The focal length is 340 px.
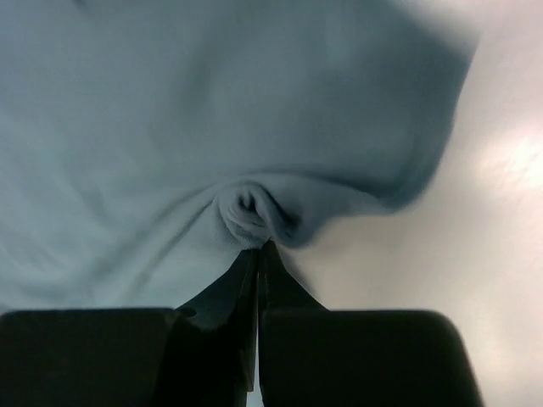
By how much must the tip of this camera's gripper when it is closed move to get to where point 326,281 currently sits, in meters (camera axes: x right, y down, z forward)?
(0.030, 0.017, 0.011)

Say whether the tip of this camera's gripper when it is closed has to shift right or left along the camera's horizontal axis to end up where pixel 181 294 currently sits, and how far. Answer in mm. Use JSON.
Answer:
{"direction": "left", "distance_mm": 45}

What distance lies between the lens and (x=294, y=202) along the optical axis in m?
0.14

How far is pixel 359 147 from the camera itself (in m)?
0.12

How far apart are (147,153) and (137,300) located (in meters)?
0.09

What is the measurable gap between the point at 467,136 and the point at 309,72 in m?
0.06

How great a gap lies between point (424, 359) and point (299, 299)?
0.06 metres

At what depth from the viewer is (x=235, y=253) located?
6.36 inches

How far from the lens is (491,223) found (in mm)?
123

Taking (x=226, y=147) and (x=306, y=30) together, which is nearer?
(x=306, y=30)

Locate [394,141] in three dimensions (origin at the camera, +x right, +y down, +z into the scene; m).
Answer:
(0.044, -0.023, 0.120)

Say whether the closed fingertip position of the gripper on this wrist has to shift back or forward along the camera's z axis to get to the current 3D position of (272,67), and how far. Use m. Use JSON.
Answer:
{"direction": "back", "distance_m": 0.026}

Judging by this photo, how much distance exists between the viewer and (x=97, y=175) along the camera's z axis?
0.539 feet

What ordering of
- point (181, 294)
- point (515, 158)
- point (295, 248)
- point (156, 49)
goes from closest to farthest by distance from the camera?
point (515, 158), point (156, 49), point (295, 248), point (181, 294)

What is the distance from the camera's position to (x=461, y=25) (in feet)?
0.33

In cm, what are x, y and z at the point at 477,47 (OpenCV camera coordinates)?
(6.2, -4.8, 10.1)

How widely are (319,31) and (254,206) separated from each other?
0.07m

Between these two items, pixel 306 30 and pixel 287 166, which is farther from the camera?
pixel 287 166

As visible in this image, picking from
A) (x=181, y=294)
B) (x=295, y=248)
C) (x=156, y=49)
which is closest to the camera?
(x=156, y=49)

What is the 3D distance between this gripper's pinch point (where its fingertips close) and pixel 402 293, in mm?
66

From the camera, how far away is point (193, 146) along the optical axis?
0.14 metres

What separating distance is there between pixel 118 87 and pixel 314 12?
0.290 feet

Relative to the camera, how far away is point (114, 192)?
166 millimetres

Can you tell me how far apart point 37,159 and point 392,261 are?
182 mm

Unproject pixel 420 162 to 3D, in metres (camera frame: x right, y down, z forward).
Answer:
(0.054, -0.016, 0.122)

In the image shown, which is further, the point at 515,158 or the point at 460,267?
the point at 460,267

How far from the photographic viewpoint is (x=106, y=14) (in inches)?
5.25
